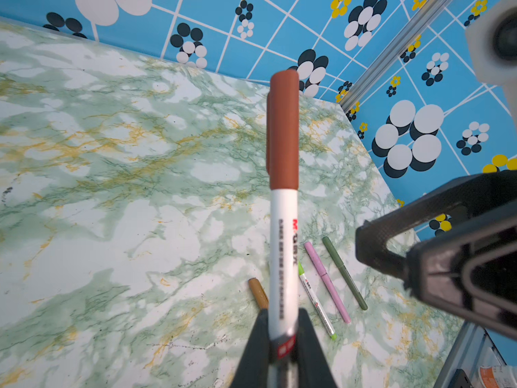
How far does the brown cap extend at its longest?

About 1.6 inches

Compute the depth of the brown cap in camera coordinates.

About 3.3 inches

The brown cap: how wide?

About 0.5 inches

